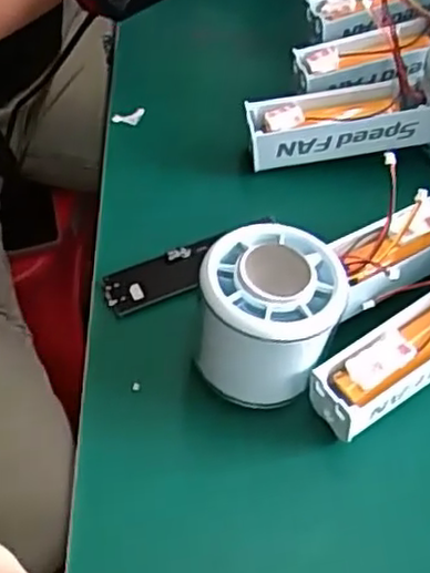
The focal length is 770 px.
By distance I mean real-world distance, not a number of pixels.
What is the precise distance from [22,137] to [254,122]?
1.326 feet

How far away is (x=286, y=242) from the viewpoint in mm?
313

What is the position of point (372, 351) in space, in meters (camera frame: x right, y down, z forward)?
(0.065, 0.027, 0.314)

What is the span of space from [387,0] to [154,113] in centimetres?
15.7

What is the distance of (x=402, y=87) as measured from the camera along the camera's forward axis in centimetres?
41.2

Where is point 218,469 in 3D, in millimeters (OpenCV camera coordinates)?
(2, 76, 316)

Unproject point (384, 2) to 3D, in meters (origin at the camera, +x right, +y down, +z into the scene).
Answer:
(0.102, -0.171, 0.462)

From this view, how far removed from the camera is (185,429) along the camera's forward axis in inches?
12.98

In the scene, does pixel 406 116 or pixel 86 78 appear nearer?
pixel 406 116

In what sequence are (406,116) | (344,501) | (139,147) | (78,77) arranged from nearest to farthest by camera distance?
(344,501), (406,116), (139,147), (78,77)

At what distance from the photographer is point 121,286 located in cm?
36.7

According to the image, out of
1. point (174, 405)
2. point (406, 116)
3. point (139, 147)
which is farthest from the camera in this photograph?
point (139, 147)

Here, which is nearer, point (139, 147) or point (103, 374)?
point (103, 374)

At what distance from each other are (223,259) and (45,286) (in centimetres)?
54.5

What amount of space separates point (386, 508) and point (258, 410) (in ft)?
0.216

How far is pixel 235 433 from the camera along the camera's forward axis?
12.79 inches

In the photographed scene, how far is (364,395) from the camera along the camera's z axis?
0.308m

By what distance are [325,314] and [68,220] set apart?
1.821 ft

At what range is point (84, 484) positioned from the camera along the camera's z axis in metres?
0.315

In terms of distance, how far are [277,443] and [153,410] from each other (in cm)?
5.6

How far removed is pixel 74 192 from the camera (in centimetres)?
80.2

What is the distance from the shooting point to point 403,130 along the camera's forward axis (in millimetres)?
403
